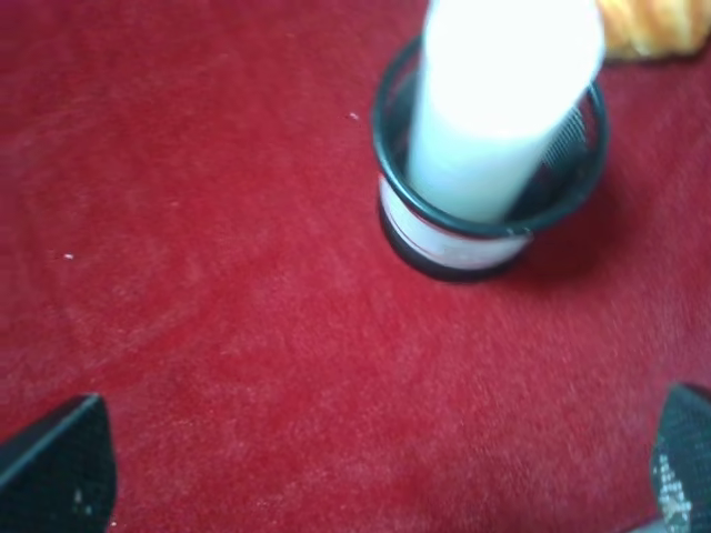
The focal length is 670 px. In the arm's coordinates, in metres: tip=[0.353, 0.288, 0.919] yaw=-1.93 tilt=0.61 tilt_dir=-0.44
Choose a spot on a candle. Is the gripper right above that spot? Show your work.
Candle: pixel (500, 100)
Spot straight below the gripper: (345, 420)
Error right in the picture ≈ 0.041 m
Error up in the picture ≈ 0.093 m
Picture right, in the arm's axes = (cos(yaw), sin(yaw)) = (cos(-1.93), sin(-1.93)) = (-0.352, -0.936)
Picture up, in the arm's axes = (-sin(yaw), cos(yaw)) = (0.936, -0.352)
Move = error right * picture right + error up * picture up = 0.041 * (-0.352, -0.936) + 0.093 * (0.936, -0.352) = (0.073, -0.071) m
New position = tip + move = (0.353, 0.288) + (0.073, -0.071) = (0.426, 0.217) m
Length of the move = sqrt(0.073^2 + (-0.071)^2) = 0.102 m
Lined up (within 0.02 m)? 0.102 >= 0.02, so no
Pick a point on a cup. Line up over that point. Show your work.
Cup: pixel (446, 238)
Spot straight below the gripper: (345, 420)
Error right in the picture ≈ 0.038 m
Error up in the picture ≈ 0.071 m
Picture right, in the arm's axes = (cos(yaw), sin(yaw)) = (cos(-1.93), sin(-1.93)) = (-0.352, -0.936)
Picture up, in the arm's axes = (-sin(yaw), cos(yaw)) = (0.936, -0.352)
Move = error right * picture right + error up * picture up = 0.038 * (-0.352, -0.936) + 0.071 * (0.936, -0.352) = (0.053, -0.061) m
New position = tip + move = (0.353, 0.288) + (0.053, -0.061) = (0.406, 0.227) m
Length of the move = sqrt(0.053^2 + (-0.061)^2) = 0.081 m
Lined up before the move (within 0.02 m)? 0.081 >= 0.02, so no
